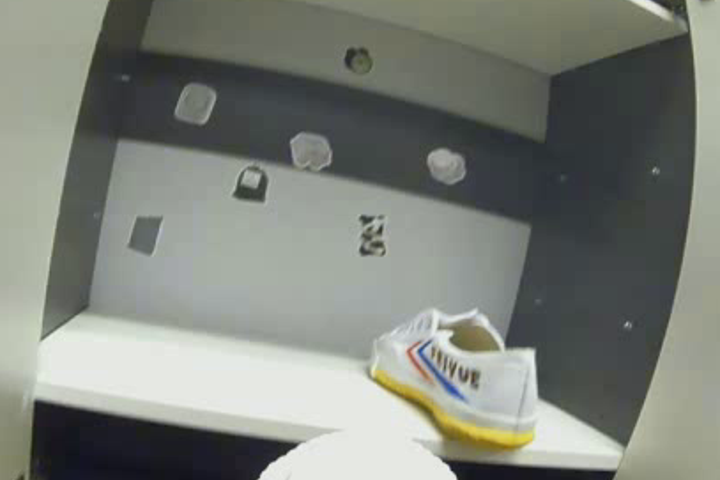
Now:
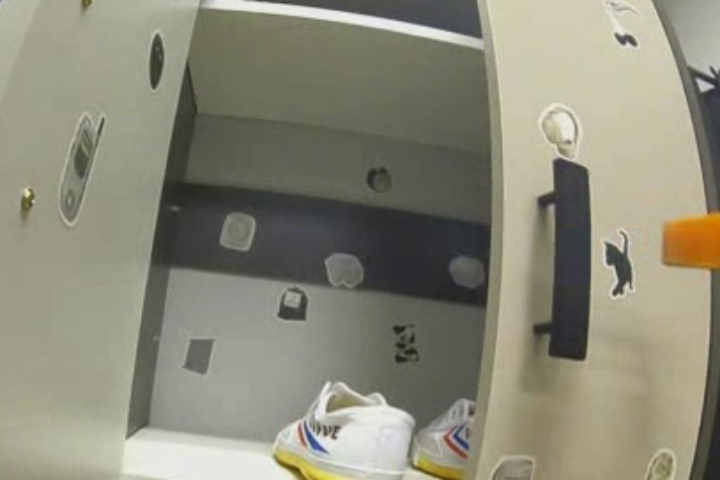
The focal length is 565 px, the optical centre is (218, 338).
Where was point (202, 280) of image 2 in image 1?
[153, 154]
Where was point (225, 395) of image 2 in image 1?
[174, 280]
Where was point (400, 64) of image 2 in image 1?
out of view
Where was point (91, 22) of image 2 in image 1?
out of view
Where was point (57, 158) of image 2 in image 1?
out of view
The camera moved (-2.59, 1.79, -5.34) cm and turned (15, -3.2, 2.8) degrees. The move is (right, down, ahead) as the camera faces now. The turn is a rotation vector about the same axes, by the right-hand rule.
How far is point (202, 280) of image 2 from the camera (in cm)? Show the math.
Match in image 1: (153, 154)
Lens distortion: too large to triangulate
Depth ≈ 72.1 cm
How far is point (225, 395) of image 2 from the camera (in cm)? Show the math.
Match in image 1: (174, 280)
Lens distortion: too large to triangulate
Depth ≈ 72.0 cm
